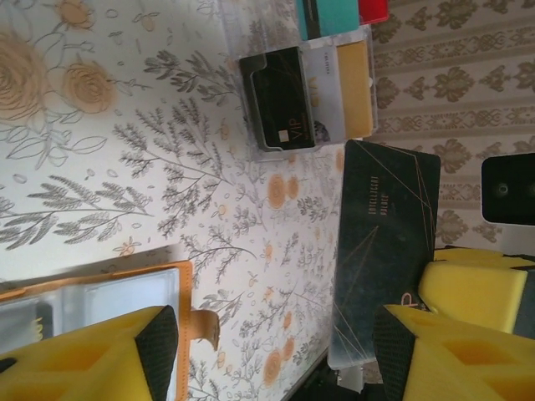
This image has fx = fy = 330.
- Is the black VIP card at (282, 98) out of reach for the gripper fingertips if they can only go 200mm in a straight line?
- yes
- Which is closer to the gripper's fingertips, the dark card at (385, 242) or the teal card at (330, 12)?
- the dark card
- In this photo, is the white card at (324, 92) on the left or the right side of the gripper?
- right
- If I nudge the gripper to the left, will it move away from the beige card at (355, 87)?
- yes
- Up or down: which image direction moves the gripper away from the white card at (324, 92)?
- down
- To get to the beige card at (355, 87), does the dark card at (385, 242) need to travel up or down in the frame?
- up
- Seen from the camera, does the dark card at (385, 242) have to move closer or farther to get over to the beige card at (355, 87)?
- farther
